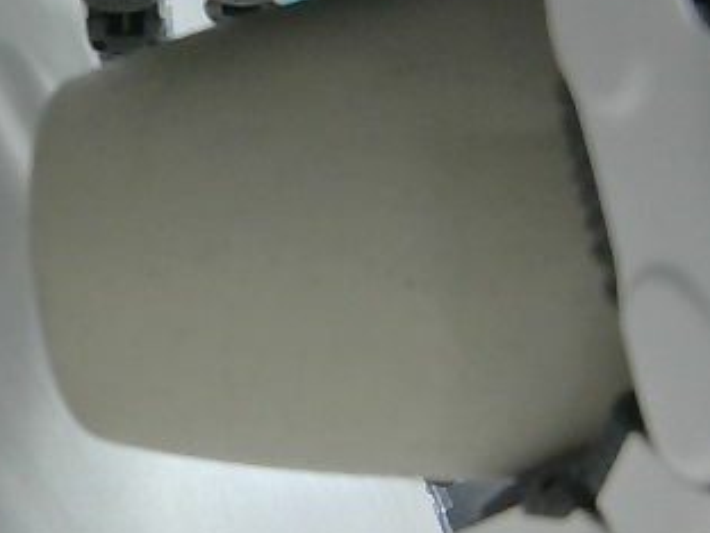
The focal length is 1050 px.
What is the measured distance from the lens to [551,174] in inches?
4.01

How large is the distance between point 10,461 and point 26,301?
0.034 meters

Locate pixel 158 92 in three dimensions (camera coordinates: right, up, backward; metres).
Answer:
(-0.023, 0.020, -0.120)

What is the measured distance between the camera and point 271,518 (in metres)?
0.309

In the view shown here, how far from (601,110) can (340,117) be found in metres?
0.032

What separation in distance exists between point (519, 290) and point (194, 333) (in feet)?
0.118

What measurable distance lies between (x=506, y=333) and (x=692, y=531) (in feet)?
0.081

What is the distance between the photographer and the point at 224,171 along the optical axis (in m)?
0.112

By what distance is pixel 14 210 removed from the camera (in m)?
0.192

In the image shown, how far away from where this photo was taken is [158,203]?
0.116 m

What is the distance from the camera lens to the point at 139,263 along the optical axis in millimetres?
117

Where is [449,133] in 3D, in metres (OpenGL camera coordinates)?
(0.009, 0.013, -0.104)

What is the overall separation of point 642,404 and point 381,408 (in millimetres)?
29

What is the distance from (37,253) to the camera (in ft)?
0.405

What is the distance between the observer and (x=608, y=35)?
0.082 meters

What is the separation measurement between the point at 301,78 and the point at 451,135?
0.060ft

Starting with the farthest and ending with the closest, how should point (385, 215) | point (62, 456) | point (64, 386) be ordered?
point (62, 456), point (64, 386), point (385, 215)

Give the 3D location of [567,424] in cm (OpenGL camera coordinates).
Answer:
(2.1, -1.6, -10.9)

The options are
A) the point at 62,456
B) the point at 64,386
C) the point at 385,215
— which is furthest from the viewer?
the point at 62,456

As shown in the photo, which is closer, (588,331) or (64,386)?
(588,331)

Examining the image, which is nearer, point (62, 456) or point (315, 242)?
point (315, 242)

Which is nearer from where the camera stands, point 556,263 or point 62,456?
point 556,263

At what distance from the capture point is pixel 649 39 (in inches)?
3.10
